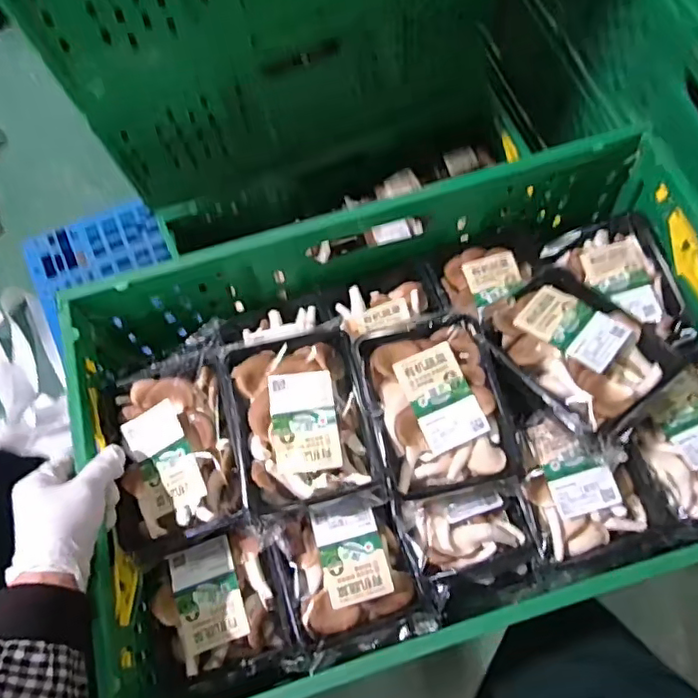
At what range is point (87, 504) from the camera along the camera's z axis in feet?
1.439

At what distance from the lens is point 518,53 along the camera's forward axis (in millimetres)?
1100

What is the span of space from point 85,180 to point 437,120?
3.657ft

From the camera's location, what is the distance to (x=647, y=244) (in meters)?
0.610

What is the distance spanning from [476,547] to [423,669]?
0.842 m

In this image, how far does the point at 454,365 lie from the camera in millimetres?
521

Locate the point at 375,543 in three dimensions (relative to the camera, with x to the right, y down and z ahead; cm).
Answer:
(2.5, 17.9, 52.0)

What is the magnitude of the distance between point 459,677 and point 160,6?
4.079 feet

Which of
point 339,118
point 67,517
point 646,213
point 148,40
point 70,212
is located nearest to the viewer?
point 67,517

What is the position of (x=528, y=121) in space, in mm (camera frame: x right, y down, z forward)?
(346, -430, 1132)

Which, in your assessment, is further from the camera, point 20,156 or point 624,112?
point 20,156

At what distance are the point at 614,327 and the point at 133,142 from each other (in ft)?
2.193

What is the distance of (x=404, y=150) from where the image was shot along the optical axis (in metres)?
1.037

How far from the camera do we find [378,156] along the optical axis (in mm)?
1028

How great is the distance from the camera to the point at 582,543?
50.2 centimetres

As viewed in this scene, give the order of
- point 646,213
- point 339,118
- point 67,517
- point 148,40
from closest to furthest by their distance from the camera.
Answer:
point 67,517
point 646,213
point 148,40
point 339,118

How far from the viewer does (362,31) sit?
2.861 feet

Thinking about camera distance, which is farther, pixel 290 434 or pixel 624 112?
pixel 624 112

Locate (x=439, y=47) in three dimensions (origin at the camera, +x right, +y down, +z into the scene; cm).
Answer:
(14.2, -45.5, 92.3)

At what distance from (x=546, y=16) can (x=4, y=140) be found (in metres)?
1.480

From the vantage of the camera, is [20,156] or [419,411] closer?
[419,411]

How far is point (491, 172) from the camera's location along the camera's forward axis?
609 mm

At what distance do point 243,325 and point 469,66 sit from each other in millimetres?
611
